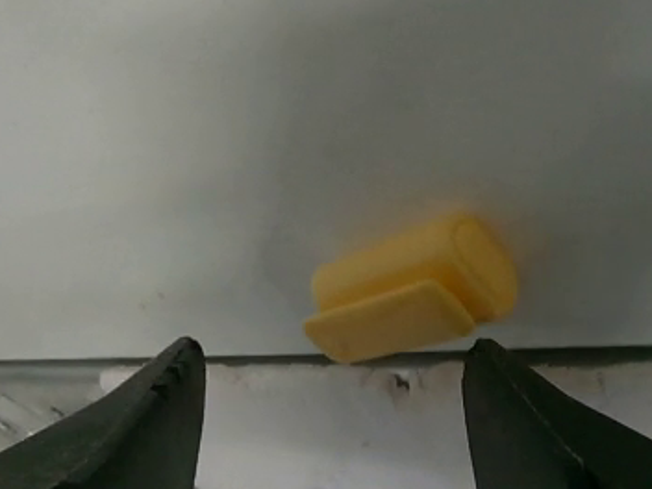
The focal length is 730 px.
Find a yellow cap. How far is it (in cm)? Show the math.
Pixel: (415, 289)
Edges: (386, 241), (428, 344)
Span in pixels = √((428 - 386)² + (344 - 241)²) = 111 px
Real span ≈ 2.2 cm
Distance from the camera = focal length · real span / span in pixels = 730 · 2.2 / 111 = 14.5 cm
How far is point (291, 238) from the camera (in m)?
0.164
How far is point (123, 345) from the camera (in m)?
0.239
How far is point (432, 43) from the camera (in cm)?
11.7
